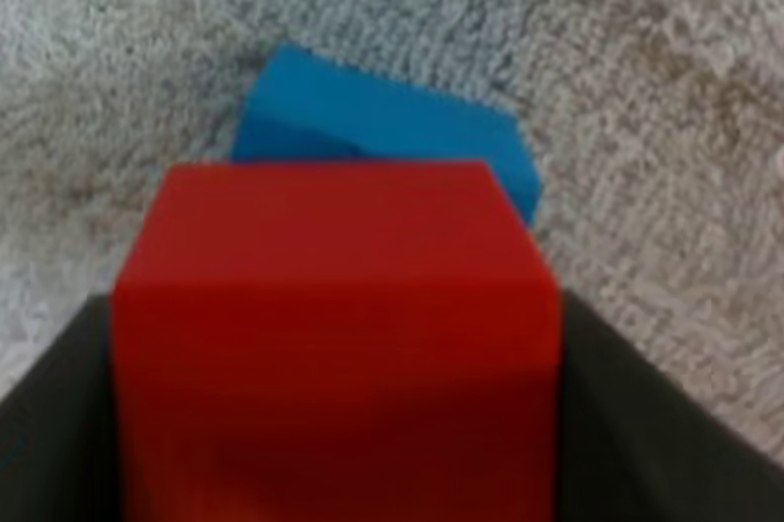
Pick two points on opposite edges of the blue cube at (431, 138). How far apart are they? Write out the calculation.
True span ~ 4.2 cm
Opposite edges: (245, 99), (533, 160)
Apparent span = sqrt((533 - 245)**2 + (160 - 99)**2) = 294 px
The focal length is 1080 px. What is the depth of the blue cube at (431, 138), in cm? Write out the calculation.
Distance from the camera = focal length * true span / apparent span = 1080 * 4.2 / 294 = 15.4 cm
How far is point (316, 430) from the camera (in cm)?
10.3
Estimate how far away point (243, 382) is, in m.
0.102
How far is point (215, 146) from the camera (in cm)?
18.9
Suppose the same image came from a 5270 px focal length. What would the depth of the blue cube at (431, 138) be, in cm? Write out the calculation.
Distance from the camera = focal length * true span / apparent span = 5270 * 4.2 / 294 = 75.3 cm
